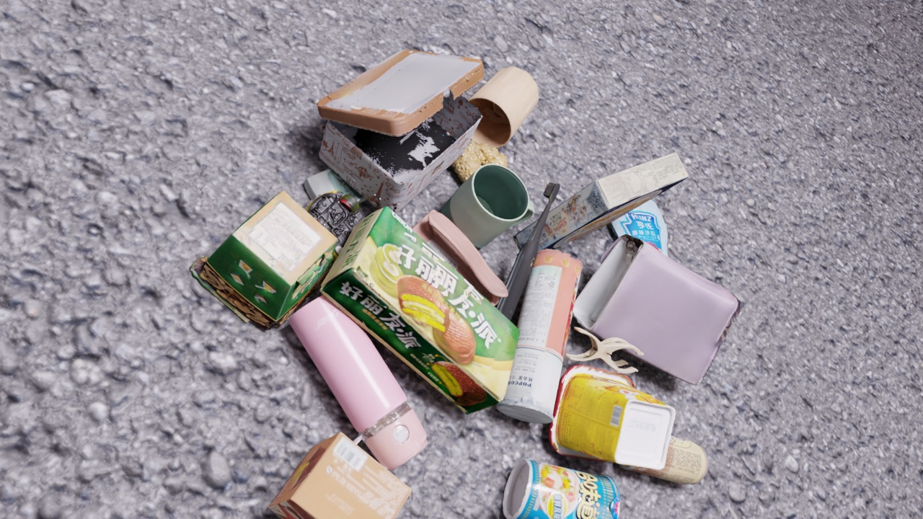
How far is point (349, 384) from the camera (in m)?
0.686
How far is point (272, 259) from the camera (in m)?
0.659
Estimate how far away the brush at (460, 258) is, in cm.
84.2
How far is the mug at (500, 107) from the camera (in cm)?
98.7
